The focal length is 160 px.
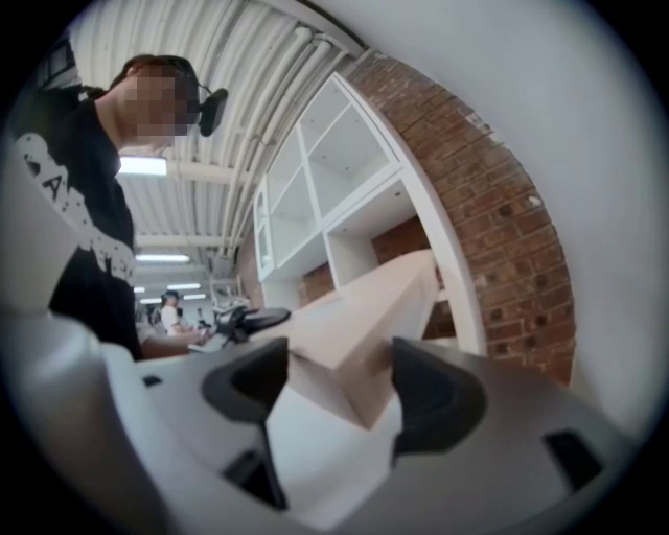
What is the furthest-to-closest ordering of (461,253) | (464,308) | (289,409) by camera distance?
(289,409), (461,253), (464,308)

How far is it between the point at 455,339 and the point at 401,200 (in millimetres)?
429

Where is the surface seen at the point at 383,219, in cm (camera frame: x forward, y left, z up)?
(45.5, -13.6, 13.4)

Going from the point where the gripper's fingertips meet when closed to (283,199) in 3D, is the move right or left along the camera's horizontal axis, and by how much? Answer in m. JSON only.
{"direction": "left", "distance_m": 0.258}

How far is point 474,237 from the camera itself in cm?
40.5

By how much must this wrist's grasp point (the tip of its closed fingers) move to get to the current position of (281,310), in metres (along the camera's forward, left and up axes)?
(0.151, 0.089, -0.026)

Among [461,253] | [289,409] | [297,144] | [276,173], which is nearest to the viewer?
[461,253]

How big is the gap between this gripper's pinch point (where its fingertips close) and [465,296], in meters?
0.226

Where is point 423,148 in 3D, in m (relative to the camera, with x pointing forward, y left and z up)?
(0.497, -0.340, 0.458)

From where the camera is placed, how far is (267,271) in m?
0.832

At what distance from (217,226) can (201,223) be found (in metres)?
0.343

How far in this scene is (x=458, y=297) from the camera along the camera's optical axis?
211 millimetres

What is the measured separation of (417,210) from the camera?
258 millimetres

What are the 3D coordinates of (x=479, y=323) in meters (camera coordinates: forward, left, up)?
(0.268, -0.313, -0.130)

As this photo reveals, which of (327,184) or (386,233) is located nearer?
(327,184)

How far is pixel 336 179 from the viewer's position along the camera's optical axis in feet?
1.975

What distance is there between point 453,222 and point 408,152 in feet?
0.882

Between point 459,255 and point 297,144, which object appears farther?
point 297,144

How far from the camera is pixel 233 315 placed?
0.862 ft

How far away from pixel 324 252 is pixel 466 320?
57.2 centimetres

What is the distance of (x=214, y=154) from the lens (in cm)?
141.3

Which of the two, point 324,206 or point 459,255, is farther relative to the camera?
point 324,206

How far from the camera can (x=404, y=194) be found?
0.339 m

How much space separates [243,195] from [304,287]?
1507 mm

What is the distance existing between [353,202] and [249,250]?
2.646 metres

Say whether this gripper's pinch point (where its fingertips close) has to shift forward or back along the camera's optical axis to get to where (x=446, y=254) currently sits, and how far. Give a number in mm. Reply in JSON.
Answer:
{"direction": "forward", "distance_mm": 117}

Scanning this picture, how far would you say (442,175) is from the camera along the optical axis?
1.512 feet
